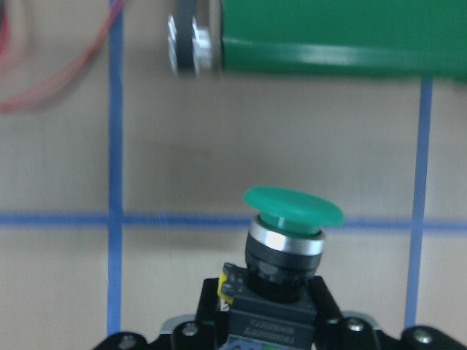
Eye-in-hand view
longest side of the green-capped button - 4.0 cm
